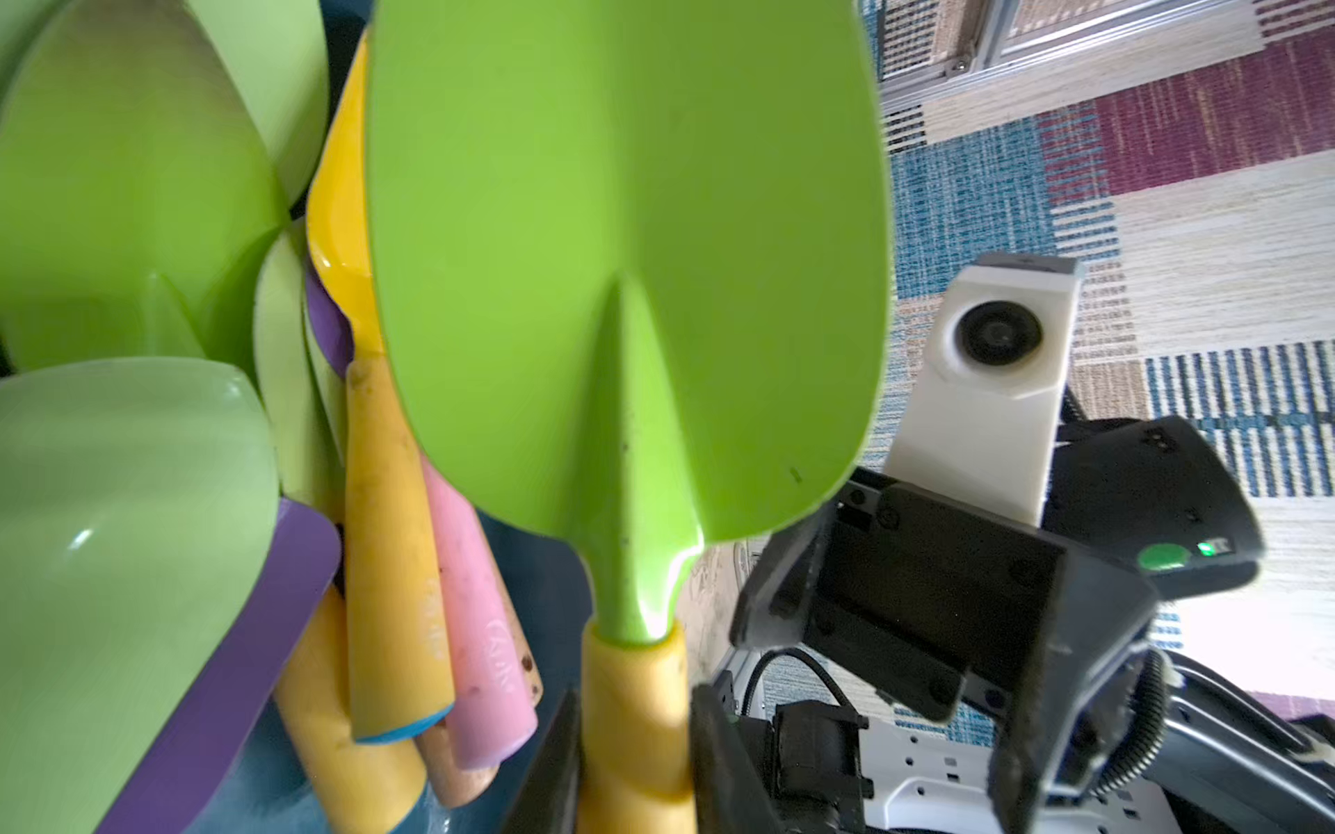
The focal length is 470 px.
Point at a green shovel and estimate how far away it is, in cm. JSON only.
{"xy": [628, 175], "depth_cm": 5.2}
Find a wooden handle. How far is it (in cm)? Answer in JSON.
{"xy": [400, 682], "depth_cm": 12.6}
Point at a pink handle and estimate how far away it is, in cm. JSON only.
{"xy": [494, 719], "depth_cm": 13.6}
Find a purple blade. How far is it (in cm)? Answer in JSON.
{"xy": [174, 783], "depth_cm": 11.1}
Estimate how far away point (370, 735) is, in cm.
12.2
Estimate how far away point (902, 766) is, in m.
0.36
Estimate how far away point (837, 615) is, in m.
0.17
